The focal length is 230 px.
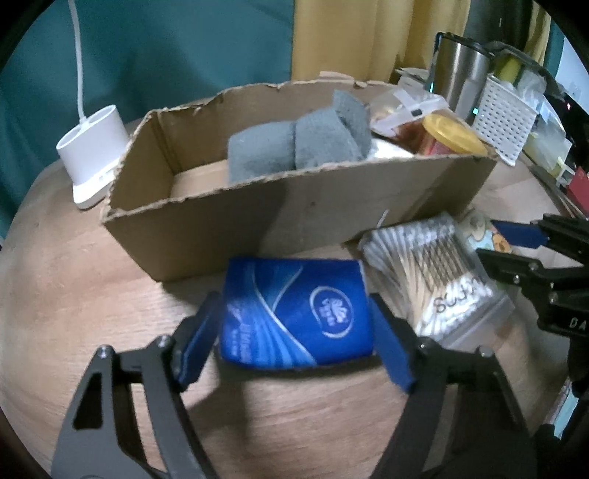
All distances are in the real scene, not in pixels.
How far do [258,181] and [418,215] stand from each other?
0.370 feet

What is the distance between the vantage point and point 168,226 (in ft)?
0.277

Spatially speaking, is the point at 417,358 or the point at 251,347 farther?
the point at 251,347

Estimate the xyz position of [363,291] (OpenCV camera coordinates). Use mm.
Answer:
(35, 27, 107)

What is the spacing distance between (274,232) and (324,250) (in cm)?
4.3

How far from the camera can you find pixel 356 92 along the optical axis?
16.7cm

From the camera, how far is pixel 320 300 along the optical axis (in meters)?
0.103

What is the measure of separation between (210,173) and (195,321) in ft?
0.438

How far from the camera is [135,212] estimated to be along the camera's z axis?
0.072 m

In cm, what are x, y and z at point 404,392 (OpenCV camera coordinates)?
(5.9, 8.3, 8.8)

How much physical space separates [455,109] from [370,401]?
38.2 cm

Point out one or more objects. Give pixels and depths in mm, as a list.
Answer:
- blue tissue pack (297, 313): 99 mm
- torn cardboard box (280, 217): 100 mm

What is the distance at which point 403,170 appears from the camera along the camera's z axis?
9.2cm

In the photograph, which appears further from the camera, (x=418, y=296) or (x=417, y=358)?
(x=418, y=296)

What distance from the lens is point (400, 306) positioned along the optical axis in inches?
4.08

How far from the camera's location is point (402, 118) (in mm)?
132

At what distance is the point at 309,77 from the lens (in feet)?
1.146
